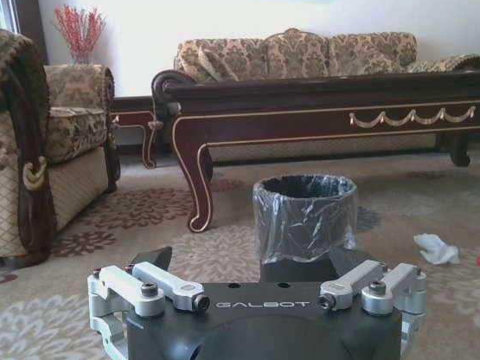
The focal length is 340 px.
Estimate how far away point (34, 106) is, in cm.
100.7
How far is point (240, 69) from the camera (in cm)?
278.8
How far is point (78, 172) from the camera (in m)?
1.359
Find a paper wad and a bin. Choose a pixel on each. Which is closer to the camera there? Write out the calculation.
Paper wad: at (436, 248), depth ≈ 90.9 cm
Bin: at (304, 218), depth ≈ 67.0 cm
Compare the depths: 67.0 < 90.9
Closer: bin
